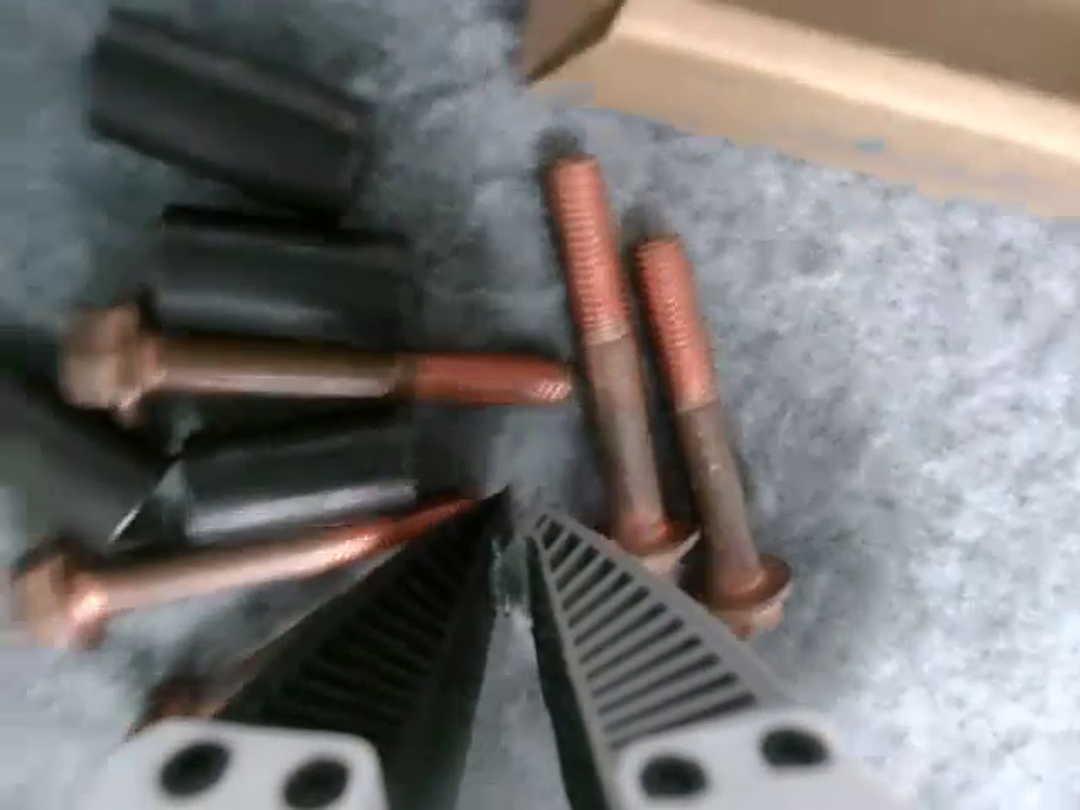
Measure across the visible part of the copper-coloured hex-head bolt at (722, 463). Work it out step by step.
Physical span ≈ 7.1 cm
Endpoints: (675, 239), (758, 630)
Apparent span = √((758 − 675)² + (630 − 239)²) = 400 px
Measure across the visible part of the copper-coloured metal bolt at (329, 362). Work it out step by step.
Physical span ≈ 7.2 cm
Endpoints: (63, 362), (550, 362)
Apparent span = 550 − 63 = 487 px
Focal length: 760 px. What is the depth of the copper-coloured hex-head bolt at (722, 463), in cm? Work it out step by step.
Distance from the camera = focal length × physical span ÷ apparent span = 760 × 7.1 ÷ 400 = 13.5 cm
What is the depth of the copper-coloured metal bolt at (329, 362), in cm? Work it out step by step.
Distance from the camera = focal length × physical span ÷ apparent span = 760 × 7.2 ÷ 487 = 11.2 cm
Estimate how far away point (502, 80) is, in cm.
12.0
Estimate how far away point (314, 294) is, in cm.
11.0
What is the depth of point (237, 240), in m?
0.104
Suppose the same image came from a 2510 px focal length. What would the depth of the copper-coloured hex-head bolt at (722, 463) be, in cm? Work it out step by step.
Distance from the camera = focal length × physical span ÷ apparent span = 2510 × 7.1 ÷ 400 = 44.6 cm
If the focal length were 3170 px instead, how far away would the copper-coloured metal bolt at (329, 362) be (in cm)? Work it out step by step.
Distance from the camera = focal length × physical span ÷ apparent span = 3170 × 7.2 ÷ 487 = 46.9 cm
